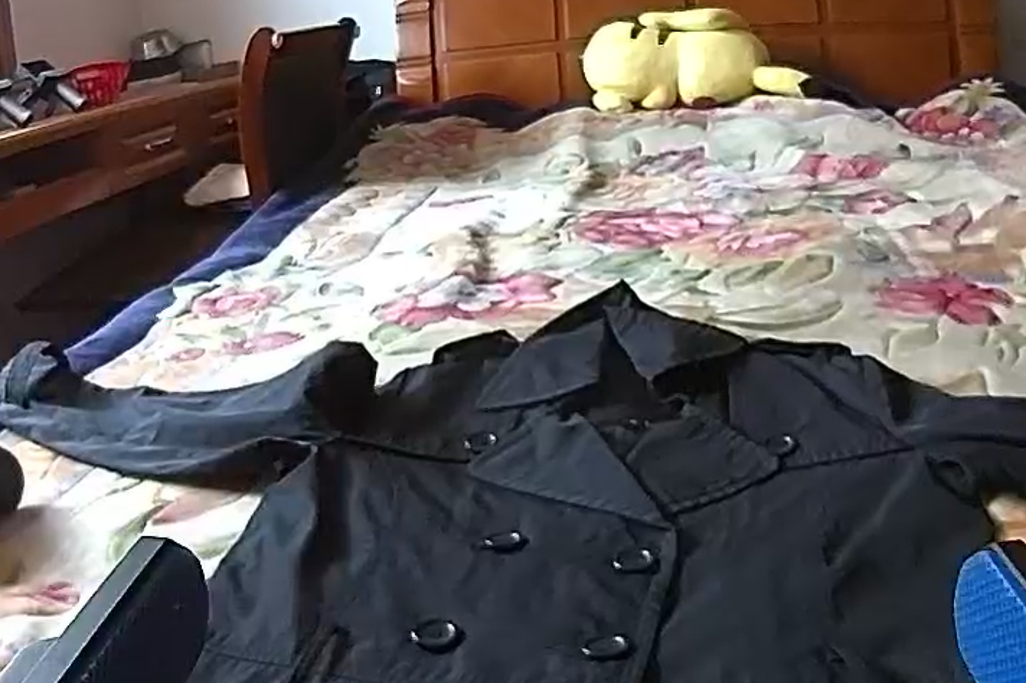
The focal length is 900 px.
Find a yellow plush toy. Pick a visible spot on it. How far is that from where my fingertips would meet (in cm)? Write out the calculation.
Where the fingertips would meet: at (584, 528), depth ≈ 12.9 cm
Yellow plush toy: at (696, 55), depth ≈ 168.6 cm
Forward = object depth - fingertip depth = 168.6 - 12.9 = 155.7 cm
Right of the fingertips ≈ 22.9 cm
Down from the fingertips ≈ -47.1 cm
Distance = √(forward² + right² + down²) = √(155.7² + 22.9² + (-47.1)²) = 164.3 cm
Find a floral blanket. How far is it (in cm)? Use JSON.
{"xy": [840, 225], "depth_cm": 95.6}
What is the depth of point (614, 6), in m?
2.043
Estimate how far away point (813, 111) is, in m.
1.487
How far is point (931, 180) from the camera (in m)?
1.075
